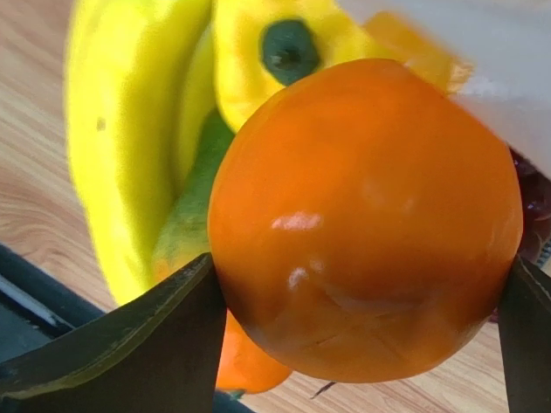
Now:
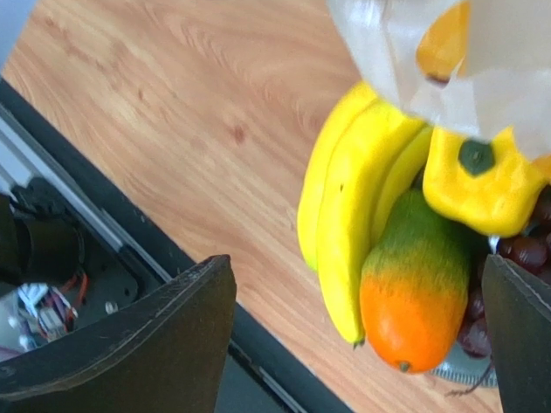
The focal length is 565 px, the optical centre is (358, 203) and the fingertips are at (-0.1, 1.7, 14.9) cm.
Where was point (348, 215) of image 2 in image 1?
[121, 165]
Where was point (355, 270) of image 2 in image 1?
[147, 254]
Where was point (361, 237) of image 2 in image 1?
[154, 195]
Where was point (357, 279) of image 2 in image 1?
[149, 271]
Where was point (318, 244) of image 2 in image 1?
[95, 213]
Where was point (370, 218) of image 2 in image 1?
[168, 160]
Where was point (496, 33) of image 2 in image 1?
out of view
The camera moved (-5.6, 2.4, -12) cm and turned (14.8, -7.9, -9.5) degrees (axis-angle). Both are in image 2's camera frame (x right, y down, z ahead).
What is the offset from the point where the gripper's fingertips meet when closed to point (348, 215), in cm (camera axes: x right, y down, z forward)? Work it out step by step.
In image 1: (121, 165)
Lens distortion: small
Without the rotation = (121, 165) rotated by (-14.8, 7.9, 9.5) degrees = (204, 279)
Shift in x = 204 - 348 = -144 px
Pixels from centre = 204 - 358 = -154 px
Depth = (focal length * move right - pixels from centre * move ahead) / shift = (565 * (-5.6) - (-154) * (-12)) / (-144) = (-3164 - 1848) / (-144) = -5012 / (-144) = 34.8 cm
Right of the camera = (x - centre x) * depth / focal length = (348 - 358) * 34.8 / 565 = -0.6 cm
Down from the camera = (y - centre y) * depth / focal length = (215 - 203) * 34.8 / 565 = 0.7 cm
Offset = (right, down, depth) - fingertips = (-0.6, 0.7, 34.8) - (-0.1, 1.7, 14.9) = (-0.5, -1.0, 19.9) cm
Between the fingers? no
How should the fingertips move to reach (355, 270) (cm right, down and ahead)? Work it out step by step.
In image 1: (147, 254)
Lens distortion: small
Without the rotation = (147, 254) rotated by (-14.8, 7.9, 9.5) degrees = (206, 372)
Shift in x = 206 - 355 = -149 px
Pixels from centre = 206 - 358 = -152 px
Depth = (focal length * move right - pixels from centre * move ahead) / shift = (565 * (-5.6) - (-152) * (-12)) / (-149) = (-3164 - 1824) / (-149) = -4988 / (-149) = 33.5 cm
Right of the camera = (x - centre x) * depth / focal length = (355 - 358) * 33.5 / 565 = -0.2 cm
Down from the camera = (y - centre y) * depth / focal length = (270 - 203) * 33.5 / 565 = 4.0 cm
Offset = (right, down, depth) - fingertips = (-0.2, 4.0, 33.5) - (-0.1, 1.7, 14.9) = (-0.1, 2.3, 18.6) cm
Between the fingers? no
